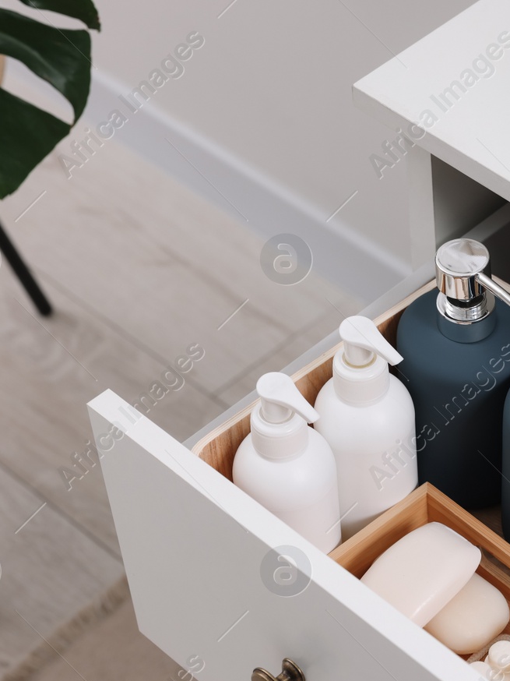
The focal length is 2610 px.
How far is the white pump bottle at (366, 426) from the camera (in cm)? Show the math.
Endpoints: (342, 321), (386, 510)
True size ~ 10.5 cm
Size in pixels = sqrt((386 - 342)**2 + (510 - 321)**2) = 194 px
Depth = focal length * true size / size in pixels = 2610 * 10.5 / 194 = 141.3 cm
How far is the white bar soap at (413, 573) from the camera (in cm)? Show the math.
Endpoints: (455, 531), (393, 606)
True size ~ 5.3 cm
Size in pixels = sqrt((455 - 393)**2 + (606 - 531)**2) = 97 px
Depth = focal length * true size / size in pixels = 2610 * 5.3 / 97 = 142.6 cm
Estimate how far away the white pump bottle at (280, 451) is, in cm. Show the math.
Endpoints: (282, 373), (294, 530)
True size ~ 8.4 cm
Size in pixels = sqrt((294 - 282)**2 + (530 - 373)**2) = 157 px
Depth = focal length * true size / size in pixels = 2610 * 8.4 / 157 = 139.6 cm
